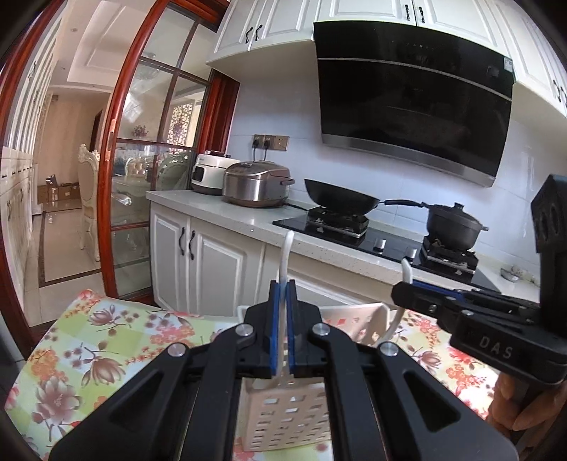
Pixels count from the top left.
Question: Compare the lidded black pot @ (454,223) with the white slotted basket @ (284,418): which one is closer to the camera?
Answer: the white slotted basket

Question: The black wok @ (340,202) vs the spot at (174,251): is the first one farther from the camera?
Answer: no

Question: Am I right that the spot at (156,253) is closer to the camera than the spot at (235,137), or not?
Answer: yes

Question: is the spot at (382,198) closer than 160 cm to the camera
Answer: yes

